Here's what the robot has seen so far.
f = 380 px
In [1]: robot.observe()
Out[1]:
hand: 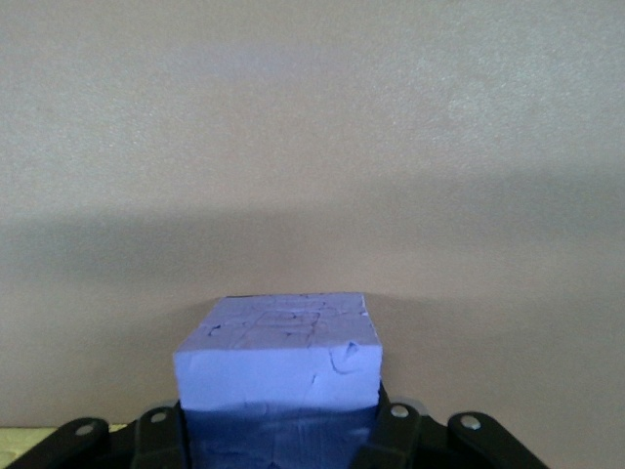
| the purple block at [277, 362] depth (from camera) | 10.8 centimeters |
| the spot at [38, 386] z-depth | 17.9 centimeters |
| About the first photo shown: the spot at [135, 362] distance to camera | 17.5 centimeters |
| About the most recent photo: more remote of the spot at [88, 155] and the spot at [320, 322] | The spot at [88, 155] |
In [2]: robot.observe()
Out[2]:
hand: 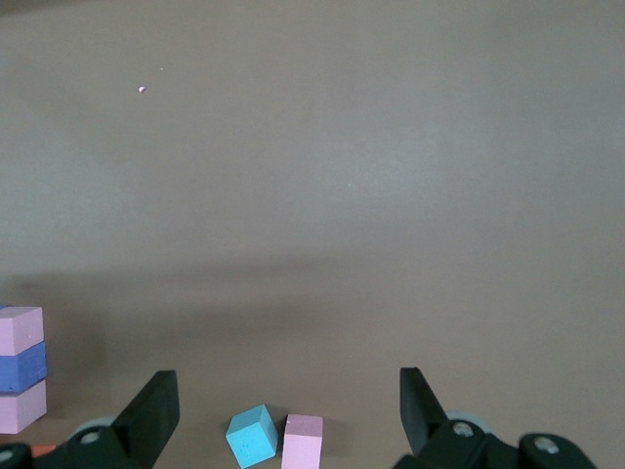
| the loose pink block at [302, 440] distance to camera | 58.6 centimeters |
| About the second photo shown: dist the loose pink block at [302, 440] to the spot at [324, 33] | 63.6 centimeters |
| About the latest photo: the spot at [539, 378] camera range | 62.1 centimeters |
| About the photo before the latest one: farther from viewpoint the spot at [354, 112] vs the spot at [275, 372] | The spot at [354, 112] |
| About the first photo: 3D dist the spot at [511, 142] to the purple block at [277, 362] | 12.6 centimeters |
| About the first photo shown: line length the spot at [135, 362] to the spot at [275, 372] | 10.0 centimeters |
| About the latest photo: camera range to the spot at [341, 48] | 58.9 centimeters |
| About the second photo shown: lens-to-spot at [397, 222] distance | 60.9 centimeters |
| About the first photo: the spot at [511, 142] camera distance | 15.4 centimeters |
